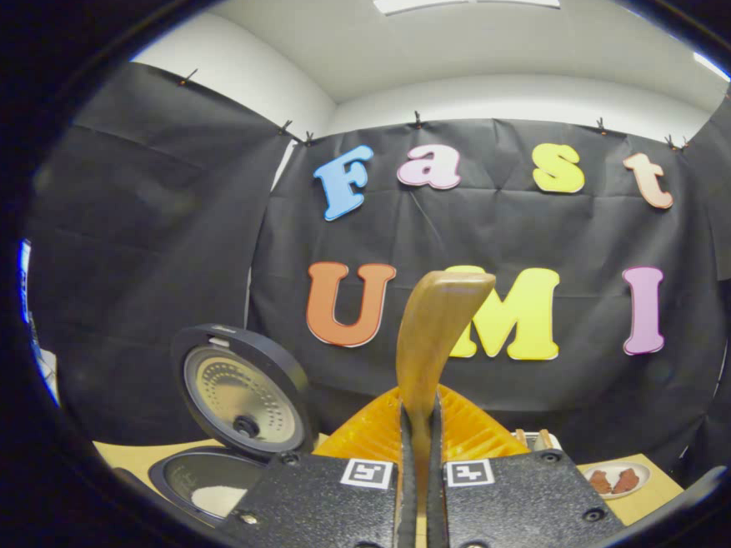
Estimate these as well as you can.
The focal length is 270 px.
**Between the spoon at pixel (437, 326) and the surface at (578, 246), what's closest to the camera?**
the spoon at pixel (437, 326)

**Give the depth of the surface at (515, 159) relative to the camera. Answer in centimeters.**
73.4 centimeters

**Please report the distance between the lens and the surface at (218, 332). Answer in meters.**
0.263 meters

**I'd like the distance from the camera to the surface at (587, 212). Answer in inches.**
23.4 inches

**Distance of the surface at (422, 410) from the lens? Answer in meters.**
0.098 meters

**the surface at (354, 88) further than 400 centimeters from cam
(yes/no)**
no

